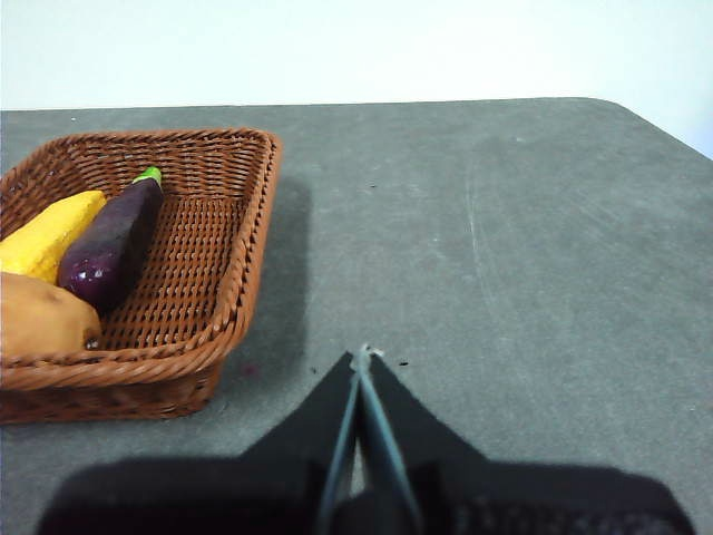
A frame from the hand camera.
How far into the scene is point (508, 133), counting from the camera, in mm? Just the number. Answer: 620
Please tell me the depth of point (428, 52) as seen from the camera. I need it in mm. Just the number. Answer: 669
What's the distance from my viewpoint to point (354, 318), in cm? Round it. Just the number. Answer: 33
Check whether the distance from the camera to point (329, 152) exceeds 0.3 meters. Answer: yes
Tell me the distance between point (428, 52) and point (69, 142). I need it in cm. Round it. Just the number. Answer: 45
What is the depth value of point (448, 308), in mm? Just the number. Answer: 337
